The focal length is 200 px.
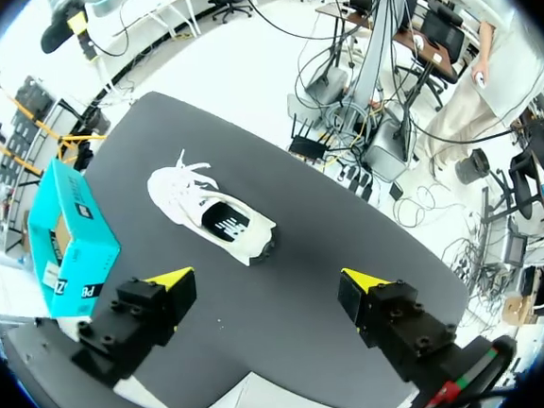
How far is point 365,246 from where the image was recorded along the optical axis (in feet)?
1.129

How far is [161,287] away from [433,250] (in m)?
1.506

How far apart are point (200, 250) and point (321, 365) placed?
0.334 m

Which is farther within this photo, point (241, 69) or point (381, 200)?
point (241, 69)

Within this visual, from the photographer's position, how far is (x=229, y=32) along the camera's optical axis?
1846 mm

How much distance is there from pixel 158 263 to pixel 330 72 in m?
1.372

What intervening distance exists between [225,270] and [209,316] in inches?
4.01

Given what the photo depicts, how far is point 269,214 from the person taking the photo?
376mm

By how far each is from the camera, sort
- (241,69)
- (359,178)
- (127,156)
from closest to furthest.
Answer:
1. (127,156)
2. (359,178)
3. (241,69)

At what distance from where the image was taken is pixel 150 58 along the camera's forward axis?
193.2 cm

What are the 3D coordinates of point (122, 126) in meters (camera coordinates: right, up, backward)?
(-0.512, 0.269, -0.503)

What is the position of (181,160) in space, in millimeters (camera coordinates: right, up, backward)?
(-210, 103, -424)

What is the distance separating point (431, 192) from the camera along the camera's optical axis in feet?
3.624

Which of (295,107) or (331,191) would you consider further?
(295,107)

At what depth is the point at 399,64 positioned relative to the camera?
1.487 metres

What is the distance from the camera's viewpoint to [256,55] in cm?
162.7

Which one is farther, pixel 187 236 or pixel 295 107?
pixel 295 107

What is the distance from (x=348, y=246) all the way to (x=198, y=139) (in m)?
0.408

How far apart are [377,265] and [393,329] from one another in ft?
1.085

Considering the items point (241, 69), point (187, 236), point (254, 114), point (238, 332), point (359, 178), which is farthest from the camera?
point (241, 69)

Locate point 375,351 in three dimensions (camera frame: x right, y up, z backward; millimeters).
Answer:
(211, -296, -276)

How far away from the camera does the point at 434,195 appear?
1.096 meters

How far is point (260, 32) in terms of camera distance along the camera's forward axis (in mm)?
1781
